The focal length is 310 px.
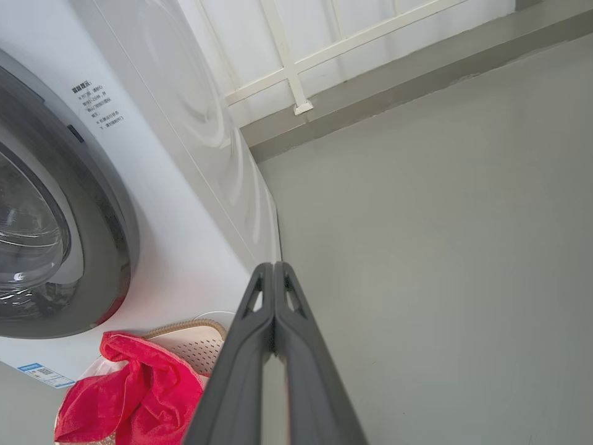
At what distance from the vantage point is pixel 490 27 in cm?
111.4

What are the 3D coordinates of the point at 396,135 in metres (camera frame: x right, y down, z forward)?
(0.300, -0.264, 0.947)

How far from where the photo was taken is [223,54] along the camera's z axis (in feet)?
3.511

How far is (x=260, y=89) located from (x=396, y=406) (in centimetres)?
105.4

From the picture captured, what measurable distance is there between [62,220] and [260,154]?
0.859 meters

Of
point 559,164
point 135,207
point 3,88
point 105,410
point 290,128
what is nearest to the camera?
point 3,88

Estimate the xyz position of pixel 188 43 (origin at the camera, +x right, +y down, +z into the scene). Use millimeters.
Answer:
(-209, -349, 560)

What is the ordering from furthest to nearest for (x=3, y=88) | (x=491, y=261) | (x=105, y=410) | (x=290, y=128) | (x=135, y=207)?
(x=290, y=128) → (x=491, y=261) → (x=105, y=410) → (x=135, y=207) → (x=3, y=88)

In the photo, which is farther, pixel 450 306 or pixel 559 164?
pixel 559 164

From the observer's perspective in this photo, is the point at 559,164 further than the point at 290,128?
No

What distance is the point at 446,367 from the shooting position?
452 millimetres

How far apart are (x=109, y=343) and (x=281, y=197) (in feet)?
1.979

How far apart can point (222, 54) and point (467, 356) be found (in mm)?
1138

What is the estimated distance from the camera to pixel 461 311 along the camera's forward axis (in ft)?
1.648

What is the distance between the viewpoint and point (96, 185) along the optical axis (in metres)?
0.304

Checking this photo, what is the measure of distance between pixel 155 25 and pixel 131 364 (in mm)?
547

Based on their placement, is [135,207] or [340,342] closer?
[135,207]

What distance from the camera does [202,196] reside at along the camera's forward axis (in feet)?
1.275

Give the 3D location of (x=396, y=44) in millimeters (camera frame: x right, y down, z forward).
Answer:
(387, -693, 1201)

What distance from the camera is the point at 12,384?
75.5 centimetres

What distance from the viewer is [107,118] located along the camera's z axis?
0.983 ft

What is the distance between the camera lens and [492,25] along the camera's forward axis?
1121 millimetres

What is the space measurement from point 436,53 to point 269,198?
0.856m
